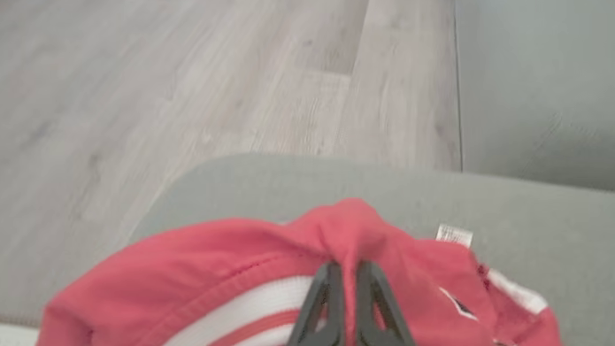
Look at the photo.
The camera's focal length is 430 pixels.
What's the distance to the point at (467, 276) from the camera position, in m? 0.246 m
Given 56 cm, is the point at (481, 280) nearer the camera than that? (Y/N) Y
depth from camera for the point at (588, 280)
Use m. 0.306 m
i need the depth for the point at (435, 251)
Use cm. 25.6 cm
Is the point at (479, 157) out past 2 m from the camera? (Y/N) N
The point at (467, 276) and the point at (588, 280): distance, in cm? 13.7 cm
